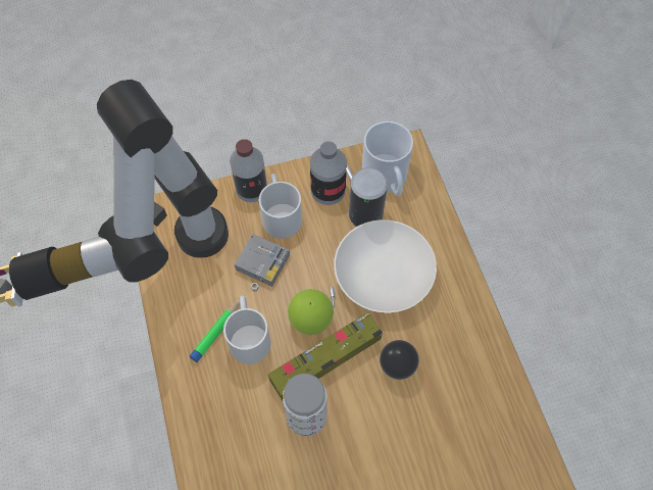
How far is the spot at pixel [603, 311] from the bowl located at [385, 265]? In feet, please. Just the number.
3.3

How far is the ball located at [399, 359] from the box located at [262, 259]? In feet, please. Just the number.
1.0

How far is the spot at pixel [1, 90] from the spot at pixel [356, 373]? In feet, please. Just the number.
6.0

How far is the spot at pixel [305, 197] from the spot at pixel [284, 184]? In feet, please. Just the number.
0.3

